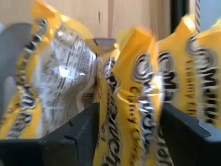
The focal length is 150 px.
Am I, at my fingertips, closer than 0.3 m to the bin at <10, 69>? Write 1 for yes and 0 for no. 1
